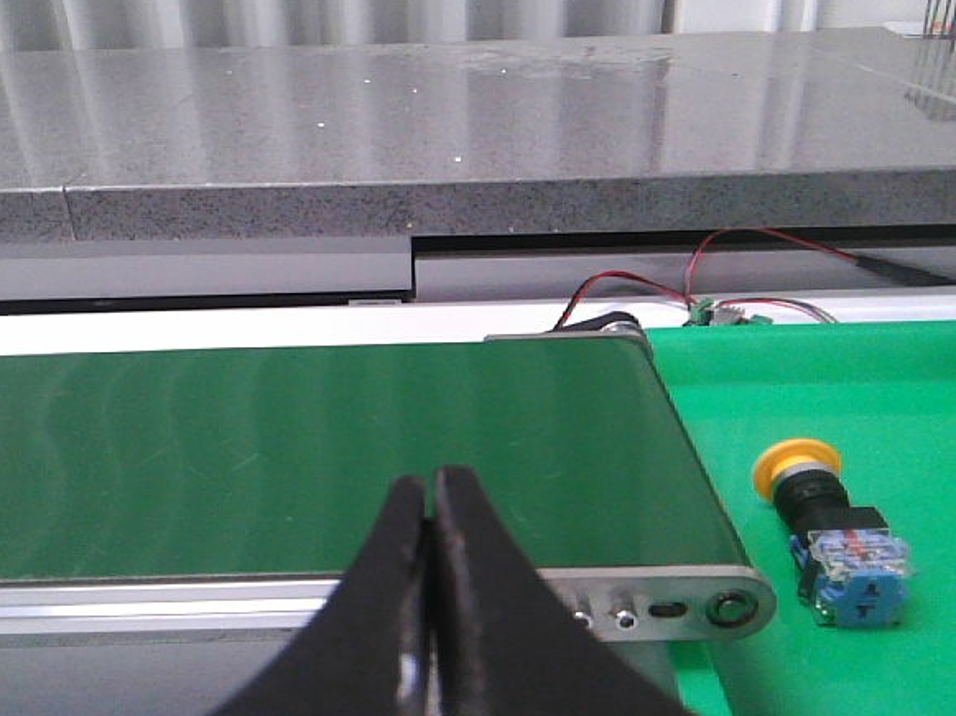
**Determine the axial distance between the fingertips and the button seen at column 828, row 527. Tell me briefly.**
Estimated 176 mm.

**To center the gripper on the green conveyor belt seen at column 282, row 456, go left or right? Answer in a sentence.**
I'd say left.

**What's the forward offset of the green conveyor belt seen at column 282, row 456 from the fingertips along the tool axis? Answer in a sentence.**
That'd be 177 mm.

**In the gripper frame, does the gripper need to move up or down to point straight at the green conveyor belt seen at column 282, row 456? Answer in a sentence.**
It's down in the gripper's frame.

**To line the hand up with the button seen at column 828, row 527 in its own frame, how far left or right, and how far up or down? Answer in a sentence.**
Move the gripper 156 mm right and 122 mm down.

